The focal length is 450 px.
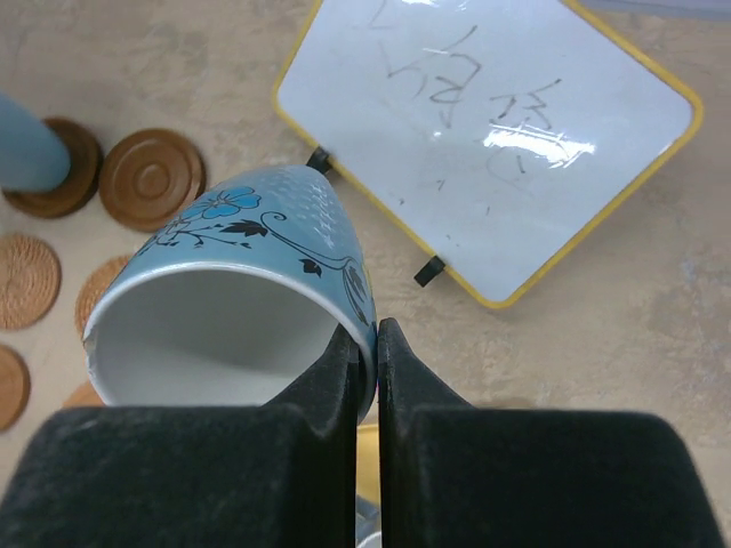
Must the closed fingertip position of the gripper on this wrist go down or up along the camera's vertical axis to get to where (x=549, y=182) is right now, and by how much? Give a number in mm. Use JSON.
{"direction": "up", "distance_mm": 91}

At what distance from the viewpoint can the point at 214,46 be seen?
1.578 feet

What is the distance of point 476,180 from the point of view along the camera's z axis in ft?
1.20

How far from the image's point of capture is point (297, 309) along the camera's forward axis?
0.591 ft

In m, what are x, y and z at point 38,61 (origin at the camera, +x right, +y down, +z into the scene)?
(-0.374, -0.245, 0.496)

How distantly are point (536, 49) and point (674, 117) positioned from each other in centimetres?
10.5

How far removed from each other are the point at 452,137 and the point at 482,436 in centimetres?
36.0

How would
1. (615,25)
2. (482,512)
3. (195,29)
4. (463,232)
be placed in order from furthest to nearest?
1. (195,29)
2. (615,25)
3. (463,232)
4. (482,512)

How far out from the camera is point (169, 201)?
0.45 m

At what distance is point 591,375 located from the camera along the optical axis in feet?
1.31

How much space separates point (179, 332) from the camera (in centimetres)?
15.2

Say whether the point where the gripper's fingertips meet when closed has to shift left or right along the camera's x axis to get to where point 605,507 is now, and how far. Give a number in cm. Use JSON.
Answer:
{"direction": "right", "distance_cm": 1.7}

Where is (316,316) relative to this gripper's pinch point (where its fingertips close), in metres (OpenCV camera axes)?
(-0.021, -0.001, 0.029)

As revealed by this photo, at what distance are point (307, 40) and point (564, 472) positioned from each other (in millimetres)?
438

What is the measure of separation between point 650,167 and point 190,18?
1.581ft

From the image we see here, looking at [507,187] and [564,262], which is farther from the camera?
[564,262]

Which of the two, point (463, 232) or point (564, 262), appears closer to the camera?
point (463, 232)

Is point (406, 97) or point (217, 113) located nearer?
point (406, 97)

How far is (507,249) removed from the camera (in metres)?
0.37

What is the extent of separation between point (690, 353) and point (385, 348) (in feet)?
1.31

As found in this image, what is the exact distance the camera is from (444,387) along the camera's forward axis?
89 mm

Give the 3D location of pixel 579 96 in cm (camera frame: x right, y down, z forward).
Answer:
(14.8, -13.1, 31.8)

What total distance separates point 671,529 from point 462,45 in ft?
1.23

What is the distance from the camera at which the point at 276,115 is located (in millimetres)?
462

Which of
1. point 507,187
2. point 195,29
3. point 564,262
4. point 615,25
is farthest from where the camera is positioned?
point 195,29

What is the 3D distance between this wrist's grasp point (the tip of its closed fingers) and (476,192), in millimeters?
252

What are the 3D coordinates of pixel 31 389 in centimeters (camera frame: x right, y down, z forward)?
(-33.8, 10.9, 43.7)
